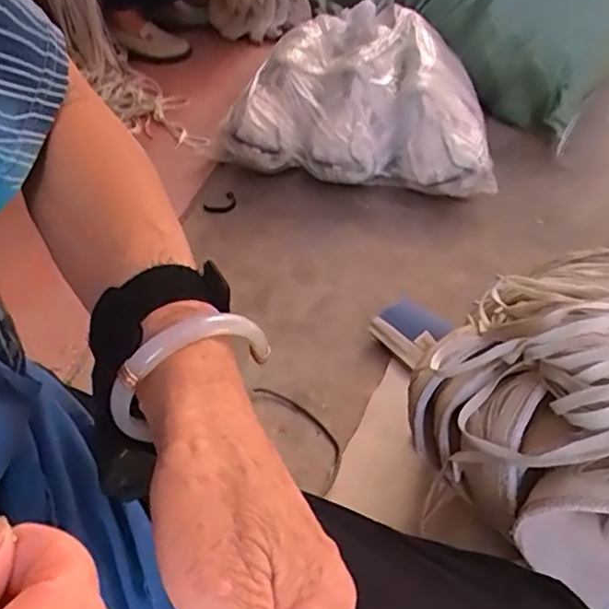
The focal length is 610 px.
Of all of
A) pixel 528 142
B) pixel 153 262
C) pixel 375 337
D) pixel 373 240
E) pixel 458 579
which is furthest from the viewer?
pixel 528 142

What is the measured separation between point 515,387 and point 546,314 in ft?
0.20

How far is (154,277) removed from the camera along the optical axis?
9.80 inches

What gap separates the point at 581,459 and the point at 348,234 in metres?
0.73

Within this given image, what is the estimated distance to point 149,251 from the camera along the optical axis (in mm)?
254

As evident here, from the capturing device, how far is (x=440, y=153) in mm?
1127

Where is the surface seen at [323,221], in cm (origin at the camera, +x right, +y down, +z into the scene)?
(3.5, -14.9, 110.6)

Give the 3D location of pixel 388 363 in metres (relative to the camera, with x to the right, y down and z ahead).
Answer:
(0.120, 0.084, 0.880)

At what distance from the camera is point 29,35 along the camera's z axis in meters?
0.28

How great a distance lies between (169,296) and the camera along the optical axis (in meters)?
0.24

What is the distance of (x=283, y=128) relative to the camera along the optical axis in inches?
44.70

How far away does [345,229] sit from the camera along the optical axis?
1.08 meters

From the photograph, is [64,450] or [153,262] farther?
[64,450]

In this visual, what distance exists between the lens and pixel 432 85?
1207 mm

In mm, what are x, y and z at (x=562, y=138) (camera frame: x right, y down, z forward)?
(526, -339, 1268)

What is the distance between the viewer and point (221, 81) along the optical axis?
1.67 metres

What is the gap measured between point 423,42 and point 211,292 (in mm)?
1128

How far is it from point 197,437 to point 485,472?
308mm

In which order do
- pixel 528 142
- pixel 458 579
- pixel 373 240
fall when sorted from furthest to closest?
1. pixel 528 142
2. pixel 373 240
3. pixel 458 579

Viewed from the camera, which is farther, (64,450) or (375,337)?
(375,337)

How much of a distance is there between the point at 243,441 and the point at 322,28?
1191 millimetres

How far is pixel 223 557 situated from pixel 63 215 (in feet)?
0.60
